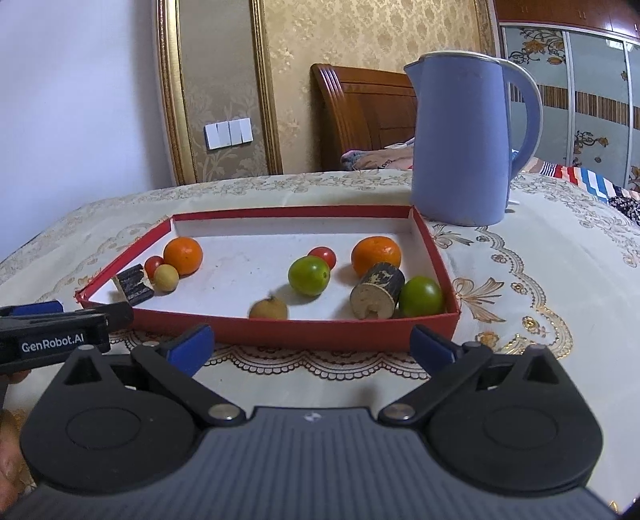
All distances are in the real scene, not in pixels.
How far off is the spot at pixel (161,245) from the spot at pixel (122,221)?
approx. 243 millimeters
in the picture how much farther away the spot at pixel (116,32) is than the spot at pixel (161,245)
approx. 297 millimeters
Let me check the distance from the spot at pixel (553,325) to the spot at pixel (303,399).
approx. 205 millimeters
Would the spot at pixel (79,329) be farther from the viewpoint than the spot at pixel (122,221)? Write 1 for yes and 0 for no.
0
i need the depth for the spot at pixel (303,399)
approx. 166 millimeters
